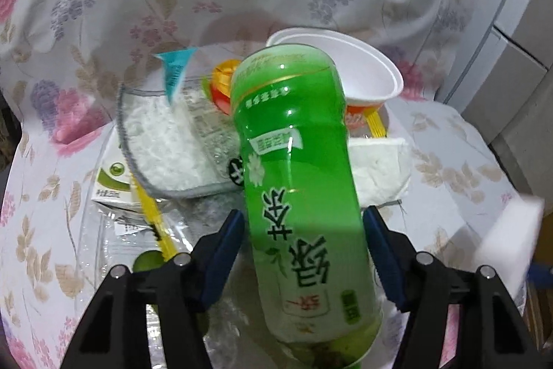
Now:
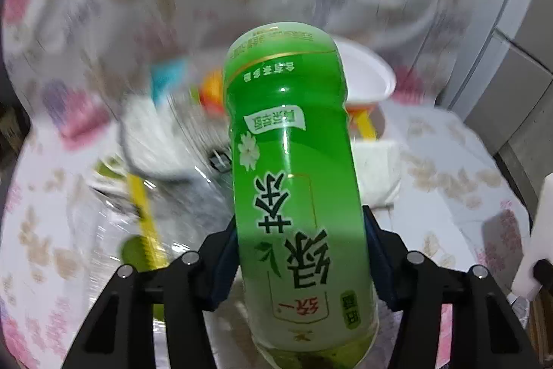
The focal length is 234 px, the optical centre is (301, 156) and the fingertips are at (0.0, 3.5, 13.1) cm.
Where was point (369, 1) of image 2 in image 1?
out of view
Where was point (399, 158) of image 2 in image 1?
[408, 155]
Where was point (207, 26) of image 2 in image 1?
[210, 20]
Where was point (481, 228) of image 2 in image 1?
[485, 221]
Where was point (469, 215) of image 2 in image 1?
[475, 209]
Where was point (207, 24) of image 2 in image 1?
[209, 18]
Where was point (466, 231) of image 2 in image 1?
[473, 225]
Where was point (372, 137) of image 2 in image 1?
[382, 135]
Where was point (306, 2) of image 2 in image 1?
out of view
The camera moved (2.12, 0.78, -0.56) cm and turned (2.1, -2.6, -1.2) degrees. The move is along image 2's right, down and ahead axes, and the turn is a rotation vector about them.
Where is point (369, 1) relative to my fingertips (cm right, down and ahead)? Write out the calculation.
In image 1: out of view, so can't triangulate
Depth by eye ≈ 23.9 cm
Right of the camera ≈ 8.6 cm
Down from the camera ≈ -19.7 cm
Offset = (right, down, depth) − fingertips = (8.6, -19.7, 23.9) − (0.0, 3.5, 13.1) = (8.6, -23.2, 10.8) cm
Between the fingers? no
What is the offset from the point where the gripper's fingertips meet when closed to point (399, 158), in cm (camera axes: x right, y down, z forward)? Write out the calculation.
In image 1: (408, 155)
Lens distortion: too large to triangulate
Depth by eye ≈ 19.2 cm
Right of the camera ≈ 8.5 cm
Down from the camera ≈ 0.2 cm
Offset = (right, down, depth) − fingertips = (8.5, 0.2, 19.2) − (0.0, 3.5, 13.1) = (8.5, -3.3, 6.1) cm
Between the fingers? no
